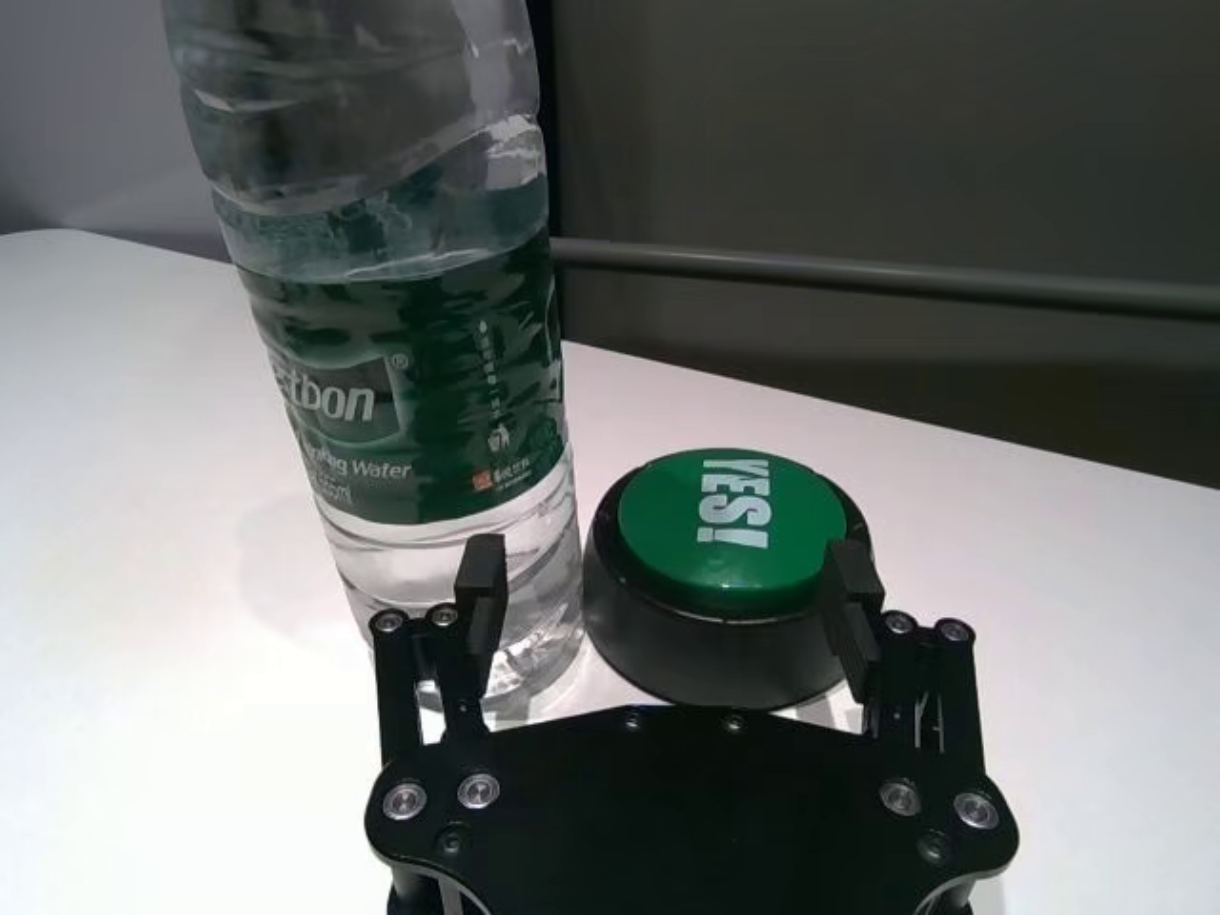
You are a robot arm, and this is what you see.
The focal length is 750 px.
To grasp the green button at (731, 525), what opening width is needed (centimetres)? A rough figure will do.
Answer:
6 centimetres
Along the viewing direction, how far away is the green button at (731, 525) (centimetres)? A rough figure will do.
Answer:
21 centimetres
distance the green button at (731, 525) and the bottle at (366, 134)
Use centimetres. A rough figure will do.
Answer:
14 centimetres
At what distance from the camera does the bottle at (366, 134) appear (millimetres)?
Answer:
102 millimetres
